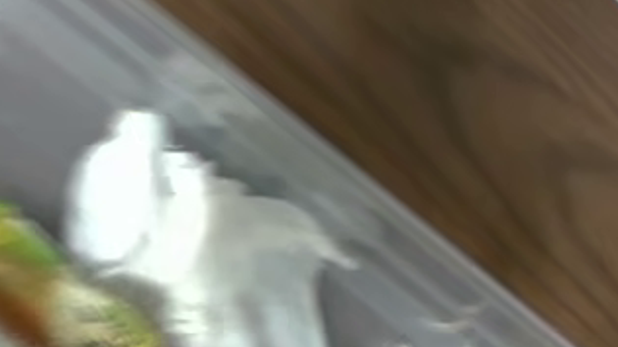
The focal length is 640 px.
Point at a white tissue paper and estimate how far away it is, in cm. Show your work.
Pixel: (169, 226)
Opposite edges: (159, 322), (313, 222)
Span in pixels = √((313 − 159)² + (322 − 222)²) = 184 px
Physical span ≈ 7.1 cm
Depth = focal length × physical span ÷ span in pixels = 640 × 7.1 ÷ 184 = 24.7 cm
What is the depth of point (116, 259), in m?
0.250
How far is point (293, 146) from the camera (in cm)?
20.8
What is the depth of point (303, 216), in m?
0.248
